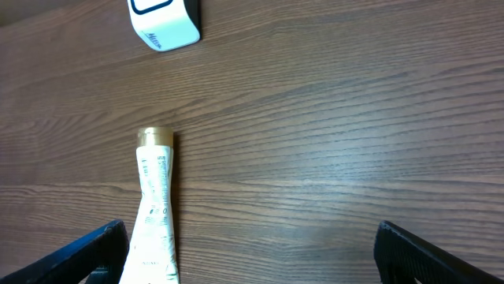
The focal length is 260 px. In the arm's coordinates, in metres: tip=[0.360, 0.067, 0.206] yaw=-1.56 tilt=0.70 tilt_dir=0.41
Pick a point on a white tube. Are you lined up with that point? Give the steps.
White tube: pixel (151, 260)
Where the gripper would land if lowered vertically: (308, 208)
Offset right in the picture ≈ -0.187 m
Offset up in the picture ≈ -0.064 m
Picture right, in the arm's axes = (cos(yaw), sin(yaw)) = (cos(-1.56), sin(-1.56)) = (0.011, -1.000)
Picture up, in the arm's axes = (-sin(yaw), cos(yaw)) = (1.000, 0.011)
Move = offset right · picture right + offset up · picture up = -0.187 · (0.011, -1.000) + (-0.064) · (1.000, 0.011) = (-0.066, 0.186) m
Goal = tip + move = (0.360, 0.067) + (-0.066, 0.186) = (0.294, 0.253) m
Distance to move = √((-0.066)² + 0.186²) = 0.197 m
Lined up (within 0.02 m)? 0.197 ≥ 0.02, so no
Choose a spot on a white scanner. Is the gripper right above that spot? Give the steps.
White scanner: pixel (165, 19)
Where the gripper would land if lowered vertically: (308, 208)
Offset right in the picture ≈ -0.178 m
Offset up in the picture ≈ 0.252 m
Picture right, in the arm's axes = (cos(yaw), sin(yaw)) = (cos(-1.56), sin(-1.56)) = (0.011, -1.000)
Picture up, in the arm's axes = (-sin(yaw), cos(yaw)) = (1.000, 0.011)
Move = offset right · picture right + offset up · picture up = -0.178 · (0.011, -1.000) + 0.252 · (1.000, 0.011) = (0.250, 0.181) m
Goal = tip + move = (0.360, 0.067) + (0.250, 0.181) = (0.610, 0.248) m
Distance to move = √(0.250² + 0.181²) = 0.309 m
Lined up (within 0.02 m)? 0.309 ≥ 0.02, so no
